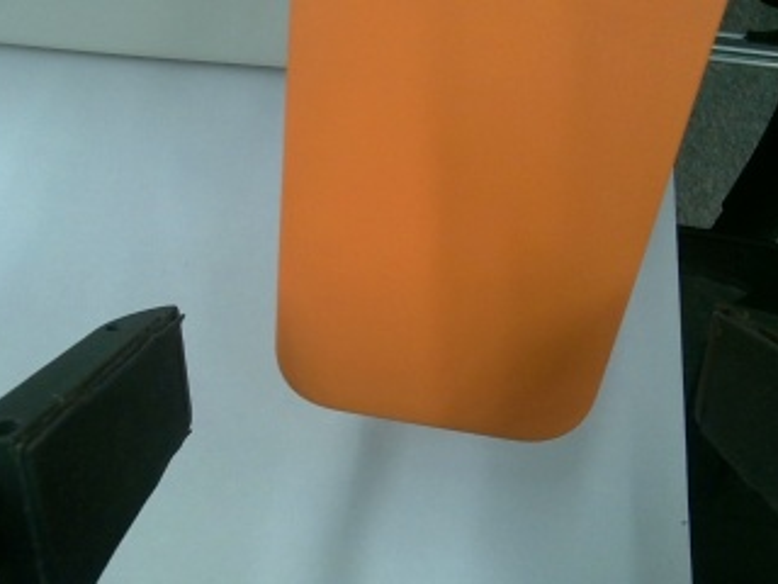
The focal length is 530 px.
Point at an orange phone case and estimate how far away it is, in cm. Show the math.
Pixel: (487, 113)
Opposite edges: (282, 206), (651, 221)
Span in pixels = √((651 − 282)² + (221 − 206)²) = 369 px
Real span ≈ 6.9 cm
Depth = focal length × real span / span in pixels = 530 × 6.9 / 369 = 9.9 cm
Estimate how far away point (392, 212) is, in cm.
9.8
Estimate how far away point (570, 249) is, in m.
0.10
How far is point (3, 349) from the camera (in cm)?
20.3
